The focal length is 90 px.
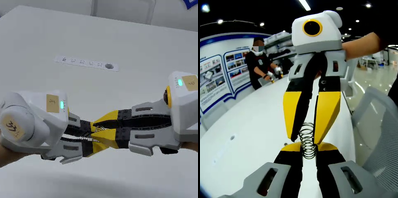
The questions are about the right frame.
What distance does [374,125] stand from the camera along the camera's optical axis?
0.199 metres

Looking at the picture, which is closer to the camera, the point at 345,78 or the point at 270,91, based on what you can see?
the point at 345,78

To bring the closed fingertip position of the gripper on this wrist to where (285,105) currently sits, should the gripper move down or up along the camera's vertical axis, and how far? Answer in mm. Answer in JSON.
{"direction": "up", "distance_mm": 55}

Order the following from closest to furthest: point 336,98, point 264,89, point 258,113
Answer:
point 336,98 < point 258,113 < point 264,89

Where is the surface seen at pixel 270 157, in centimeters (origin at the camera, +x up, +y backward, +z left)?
(-20.8, -25.0, 10.6)

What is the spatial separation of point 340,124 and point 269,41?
286.3 cm

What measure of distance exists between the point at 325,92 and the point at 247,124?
0.557 metres

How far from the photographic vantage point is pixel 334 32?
0.088 metres

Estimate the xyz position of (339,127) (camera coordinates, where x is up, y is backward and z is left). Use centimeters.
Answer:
(-11.3, -30.8, -16.0)

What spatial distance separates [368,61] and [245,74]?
19.983ft

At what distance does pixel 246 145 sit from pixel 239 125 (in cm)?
22.2

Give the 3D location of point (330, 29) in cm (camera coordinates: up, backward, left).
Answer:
(9.7, -8.6, -4.0)

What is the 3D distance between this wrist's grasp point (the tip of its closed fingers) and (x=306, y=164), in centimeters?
16.6

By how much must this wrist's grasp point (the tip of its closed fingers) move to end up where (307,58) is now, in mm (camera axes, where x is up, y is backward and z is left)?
(124, -10, 2)

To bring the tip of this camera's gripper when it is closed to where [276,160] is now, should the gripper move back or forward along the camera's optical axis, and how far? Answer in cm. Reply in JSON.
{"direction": "back", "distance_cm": 5.0}

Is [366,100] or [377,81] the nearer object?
[366,100]

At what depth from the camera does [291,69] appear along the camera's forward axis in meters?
0.120

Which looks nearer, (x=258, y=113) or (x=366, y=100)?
(x=366, y=100)

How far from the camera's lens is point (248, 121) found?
0.492m

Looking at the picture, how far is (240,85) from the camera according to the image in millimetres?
2000

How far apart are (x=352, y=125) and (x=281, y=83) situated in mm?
1047

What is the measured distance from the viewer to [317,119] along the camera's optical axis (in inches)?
2.73

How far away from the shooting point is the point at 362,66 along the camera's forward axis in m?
3.819

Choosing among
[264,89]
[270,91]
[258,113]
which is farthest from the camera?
[264,89]

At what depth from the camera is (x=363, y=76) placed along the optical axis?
288.1cm

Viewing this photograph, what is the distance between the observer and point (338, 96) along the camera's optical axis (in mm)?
70

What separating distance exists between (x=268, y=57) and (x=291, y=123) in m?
2.742
